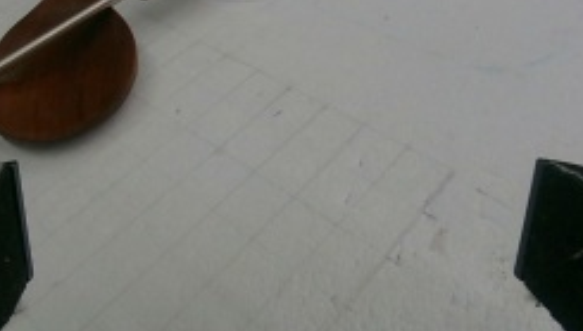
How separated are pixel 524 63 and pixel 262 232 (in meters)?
0.146

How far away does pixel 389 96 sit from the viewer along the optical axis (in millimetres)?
232

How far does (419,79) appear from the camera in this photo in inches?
9.40

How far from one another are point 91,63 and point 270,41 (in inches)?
3.44

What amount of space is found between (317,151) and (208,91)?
60 mm

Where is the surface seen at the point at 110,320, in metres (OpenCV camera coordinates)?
(-0.059, 0.050, 0.162)

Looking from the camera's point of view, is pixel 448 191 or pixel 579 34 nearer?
pixel 448 191

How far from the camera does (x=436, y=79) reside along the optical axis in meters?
0.239

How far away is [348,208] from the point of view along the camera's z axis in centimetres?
19.3

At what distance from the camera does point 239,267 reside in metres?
0.176

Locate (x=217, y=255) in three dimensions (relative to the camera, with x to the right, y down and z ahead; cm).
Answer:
(-2.6, 3.1, 17.9)

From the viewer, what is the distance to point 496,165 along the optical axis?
20.7 centimetres

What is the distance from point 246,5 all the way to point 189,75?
2.46 inches

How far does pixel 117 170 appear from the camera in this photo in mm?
203

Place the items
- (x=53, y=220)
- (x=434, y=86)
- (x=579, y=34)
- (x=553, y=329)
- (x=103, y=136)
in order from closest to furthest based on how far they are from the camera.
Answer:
1. (x=553, y=329)
2. (x=53, y=220)
3. (x=103, y=136)
4. (x=434, y=86)
5. (x=579, y=34)

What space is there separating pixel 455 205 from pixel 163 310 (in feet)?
0.357

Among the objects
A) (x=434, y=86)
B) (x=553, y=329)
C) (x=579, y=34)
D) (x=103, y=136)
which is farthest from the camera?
(x=579, y=34)

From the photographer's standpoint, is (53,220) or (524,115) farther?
(524,115)

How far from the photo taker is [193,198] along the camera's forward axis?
194 mm

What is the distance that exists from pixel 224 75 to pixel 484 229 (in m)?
0.127

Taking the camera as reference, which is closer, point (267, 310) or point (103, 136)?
point (267, 310)

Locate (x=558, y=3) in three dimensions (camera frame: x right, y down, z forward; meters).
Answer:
(0.131, -0.081, 0.277)

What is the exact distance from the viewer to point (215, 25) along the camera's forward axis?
26.7 centimetres
